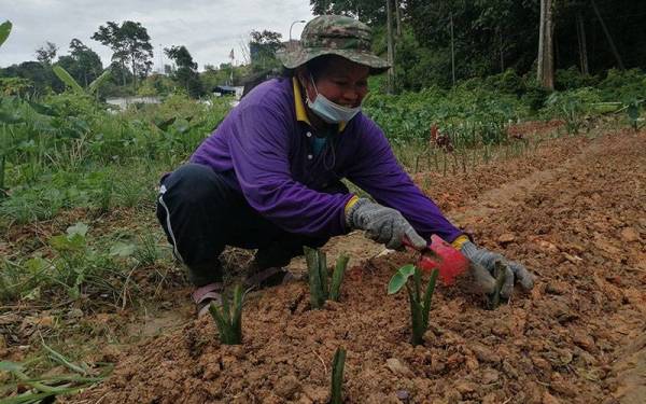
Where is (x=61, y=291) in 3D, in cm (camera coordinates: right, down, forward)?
(-103, 35, 214)

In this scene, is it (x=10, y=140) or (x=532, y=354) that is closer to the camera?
(x=532, y=354)

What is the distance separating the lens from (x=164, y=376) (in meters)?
1.25

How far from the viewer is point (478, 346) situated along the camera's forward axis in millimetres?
1332

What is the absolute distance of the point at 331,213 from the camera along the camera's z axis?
1721 mm

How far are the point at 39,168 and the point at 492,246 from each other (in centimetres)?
304

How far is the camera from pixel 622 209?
280 cm

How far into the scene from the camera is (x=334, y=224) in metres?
1.74

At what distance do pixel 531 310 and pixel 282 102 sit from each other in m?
1.08

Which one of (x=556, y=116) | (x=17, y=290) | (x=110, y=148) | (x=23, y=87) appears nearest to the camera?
(x=17, y=290)

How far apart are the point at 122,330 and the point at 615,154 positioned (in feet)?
14.5

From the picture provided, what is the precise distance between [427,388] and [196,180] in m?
1.16

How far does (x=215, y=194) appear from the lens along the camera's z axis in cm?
202

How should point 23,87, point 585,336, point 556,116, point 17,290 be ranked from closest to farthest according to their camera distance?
point 585,336
point 17,290
point 23,87
point 556,116

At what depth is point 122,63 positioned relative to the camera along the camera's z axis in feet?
170

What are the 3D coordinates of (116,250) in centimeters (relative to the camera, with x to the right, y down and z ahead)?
(-77, 18, 202)

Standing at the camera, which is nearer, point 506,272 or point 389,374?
point 389,374

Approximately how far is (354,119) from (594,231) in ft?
3.96

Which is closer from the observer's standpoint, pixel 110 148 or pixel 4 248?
pixel 4 248

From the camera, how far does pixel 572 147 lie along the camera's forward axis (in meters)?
5.69

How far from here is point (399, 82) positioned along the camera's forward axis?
82.1 feet

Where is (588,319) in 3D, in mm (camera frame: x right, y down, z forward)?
(783, 346, 1602)

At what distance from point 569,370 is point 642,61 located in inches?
745
